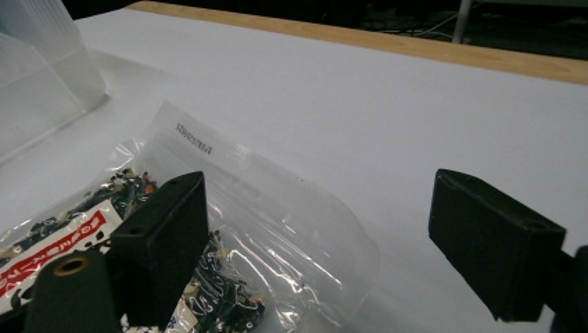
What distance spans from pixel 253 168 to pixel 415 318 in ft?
0.41

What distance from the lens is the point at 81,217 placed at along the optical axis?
165mm

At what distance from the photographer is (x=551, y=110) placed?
197mm

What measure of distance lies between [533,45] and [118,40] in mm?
1732

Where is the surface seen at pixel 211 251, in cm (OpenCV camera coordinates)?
(-3.9, 4.1, 14.3)

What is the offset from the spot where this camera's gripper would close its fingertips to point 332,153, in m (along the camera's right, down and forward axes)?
(0.017, -0.015, 0.089)

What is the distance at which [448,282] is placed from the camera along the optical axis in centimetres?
13.4

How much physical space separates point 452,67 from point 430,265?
179 millimetres

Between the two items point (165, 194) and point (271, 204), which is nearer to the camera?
point (165, 194)

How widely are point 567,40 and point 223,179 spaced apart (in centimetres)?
186.4

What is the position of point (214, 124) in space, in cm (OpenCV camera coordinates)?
(-6.4, -3.4, 24.3)

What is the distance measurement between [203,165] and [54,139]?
0.16 meters

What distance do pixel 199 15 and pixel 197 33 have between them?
0.09 meters

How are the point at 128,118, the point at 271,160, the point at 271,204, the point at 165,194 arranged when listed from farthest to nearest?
1. the point at 128,118
2. the point at 271,160
3. the point at 271,204
4. the point at 165,194

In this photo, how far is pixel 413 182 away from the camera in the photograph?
17.5 cm

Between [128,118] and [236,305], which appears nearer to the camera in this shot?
[236,305]

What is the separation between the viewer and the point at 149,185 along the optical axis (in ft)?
0.59

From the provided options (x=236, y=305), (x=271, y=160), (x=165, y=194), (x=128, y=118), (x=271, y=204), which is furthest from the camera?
(x=128, y=118)

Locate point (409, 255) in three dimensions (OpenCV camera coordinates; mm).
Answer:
(56, 43, 145)

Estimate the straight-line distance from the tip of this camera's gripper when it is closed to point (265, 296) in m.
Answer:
0.06

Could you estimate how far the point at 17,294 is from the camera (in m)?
0.13

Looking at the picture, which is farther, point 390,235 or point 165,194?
point 390,235

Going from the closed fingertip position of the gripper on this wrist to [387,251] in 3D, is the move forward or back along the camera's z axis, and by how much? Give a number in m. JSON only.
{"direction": "forward", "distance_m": 0.036}

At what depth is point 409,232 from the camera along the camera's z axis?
15.4cm

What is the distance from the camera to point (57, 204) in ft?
0.67

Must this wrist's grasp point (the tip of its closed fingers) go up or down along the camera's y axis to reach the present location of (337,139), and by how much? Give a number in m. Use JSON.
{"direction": "up", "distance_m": 0.025}

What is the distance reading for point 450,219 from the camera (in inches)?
3.39
